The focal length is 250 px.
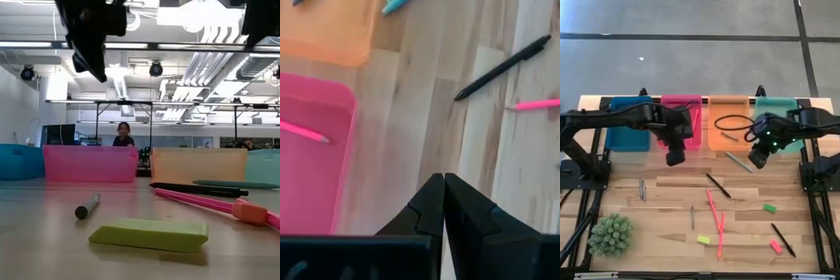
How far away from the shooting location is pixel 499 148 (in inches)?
11.61

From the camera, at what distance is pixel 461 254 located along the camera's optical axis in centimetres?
7.8

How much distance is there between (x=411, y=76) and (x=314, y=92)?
0.109m

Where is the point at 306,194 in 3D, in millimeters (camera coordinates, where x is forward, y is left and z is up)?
(268, 120, -57)

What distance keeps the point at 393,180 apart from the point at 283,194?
0.116 m

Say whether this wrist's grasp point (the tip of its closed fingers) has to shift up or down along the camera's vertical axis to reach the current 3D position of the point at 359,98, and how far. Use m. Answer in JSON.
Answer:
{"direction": "up", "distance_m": 0.066}

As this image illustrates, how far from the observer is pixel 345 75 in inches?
11.07

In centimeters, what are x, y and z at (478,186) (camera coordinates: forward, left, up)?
(28.9, -6.7, -5.4)

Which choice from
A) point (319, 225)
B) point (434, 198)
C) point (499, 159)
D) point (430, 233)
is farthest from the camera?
point (499, 159)

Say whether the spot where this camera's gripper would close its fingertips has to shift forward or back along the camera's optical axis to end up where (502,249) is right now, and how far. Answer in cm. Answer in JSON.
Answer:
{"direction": "back", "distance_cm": 5.9}

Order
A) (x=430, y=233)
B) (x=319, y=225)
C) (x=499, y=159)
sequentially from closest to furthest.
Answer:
(x=430, y=233)
(x=319, y=225)
(x=499, y=159)

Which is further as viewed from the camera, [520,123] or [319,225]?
[520,123]

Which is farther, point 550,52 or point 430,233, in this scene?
point 550,52

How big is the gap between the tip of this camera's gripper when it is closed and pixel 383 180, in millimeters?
179

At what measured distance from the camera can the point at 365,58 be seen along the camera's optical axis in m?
0.284

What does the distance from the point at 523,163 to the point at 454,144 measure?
0.283ft

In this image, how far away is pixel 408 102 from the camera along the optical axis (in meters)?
0.287

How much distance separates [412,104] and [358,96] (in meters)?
0.061

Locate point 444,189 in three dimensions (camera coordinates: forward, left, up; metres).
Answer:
(0.088, -0.009, -0.017)

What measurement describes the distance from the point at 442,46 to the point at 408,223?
0.269 meters

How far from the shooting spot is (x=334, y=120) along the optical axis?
0.907 feet

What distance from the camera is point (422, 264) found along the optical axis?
3.6cm

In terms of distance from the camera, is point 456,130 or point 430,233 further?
point 456,130

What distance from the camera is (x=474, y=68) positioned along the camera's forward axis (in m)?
0.298

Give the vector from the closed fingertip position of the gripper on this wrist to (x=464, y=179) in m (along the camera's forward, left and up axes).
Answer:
(0.179, -0.039, -0.025)

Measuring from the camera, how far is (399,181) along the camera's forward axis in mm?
280
